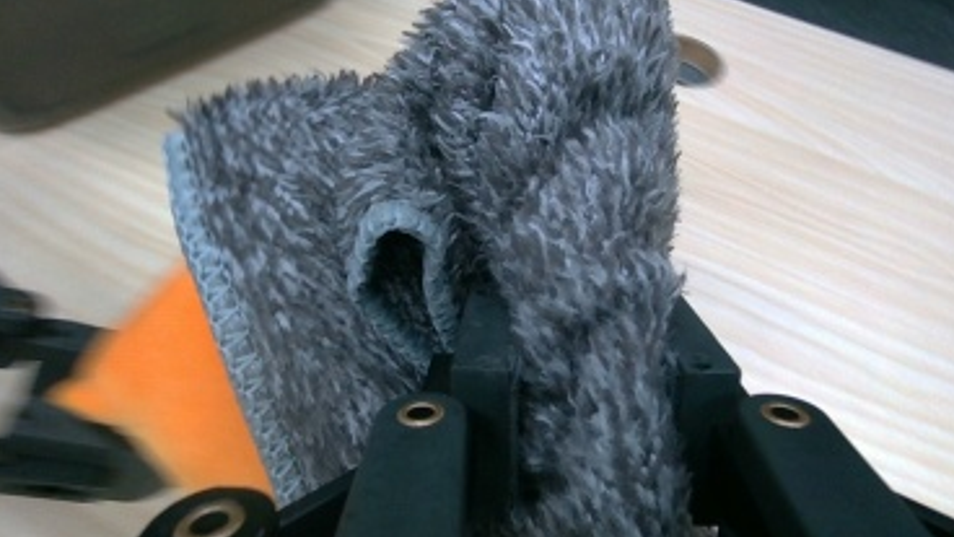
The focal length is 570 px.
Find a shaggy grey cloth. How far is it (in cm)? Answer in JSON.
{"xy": [465, 169], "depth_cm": 9.0}
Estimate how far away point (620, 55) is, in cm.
8.7
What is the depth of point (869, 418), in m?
0.224
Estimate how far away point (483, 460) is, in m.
0.076
